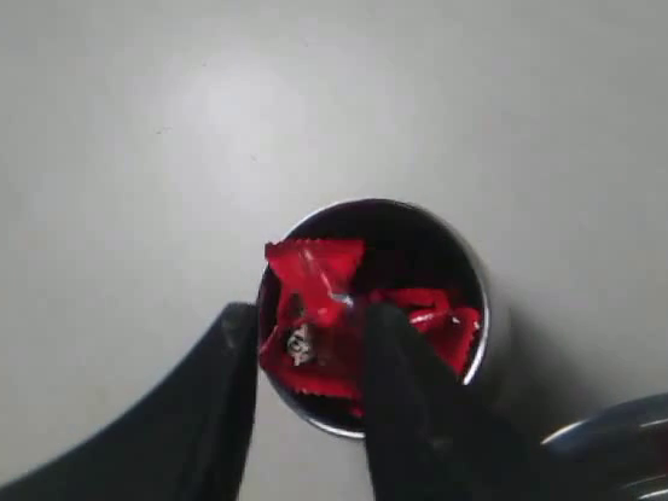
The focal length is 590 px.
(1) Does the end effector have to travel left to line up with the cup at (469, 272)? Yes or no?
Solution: no
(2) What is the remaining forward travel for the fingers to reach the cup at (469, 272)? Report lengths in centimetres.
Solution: 4
